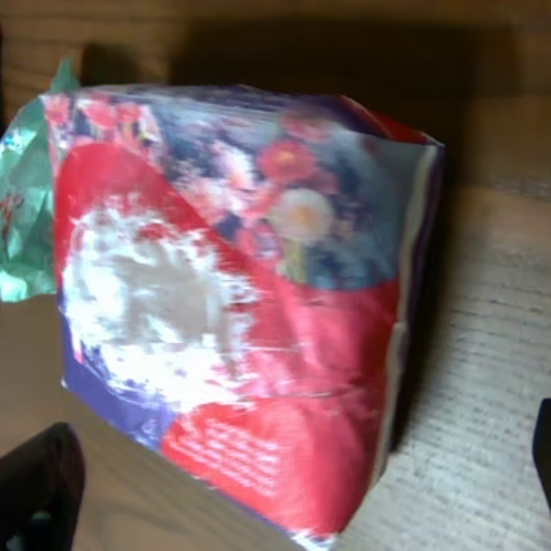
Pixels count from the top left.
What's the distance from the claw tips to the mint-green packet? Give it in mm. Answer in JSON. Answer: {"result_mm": 184}
